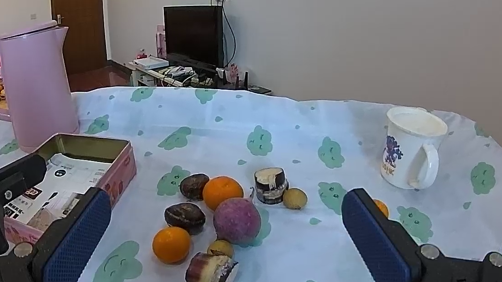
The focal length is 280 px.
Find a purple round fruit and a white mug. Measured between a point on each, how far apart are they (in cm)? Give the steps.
Purple round fruit: pixel (236, 218), depth: about 25.4 cm
White mug: pixel (410, 160), depth: about 31.8 cm
Difference across the image: about 24.5 cm
Depth difference = 31.8 - 25.4 = 6.4 cm
Straight-line distance = sqrt(difference across the image^2 + depth difference^2) = sqrt(24.5^2 + 6.4^2) = 25.3 cm
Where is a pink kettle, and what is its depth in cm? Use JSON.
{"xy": [41, 107], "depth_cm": 42.3}
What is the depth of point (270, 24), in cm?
166.7
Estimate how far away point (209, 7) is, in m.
1.885
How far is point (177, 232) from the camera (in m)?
0.253
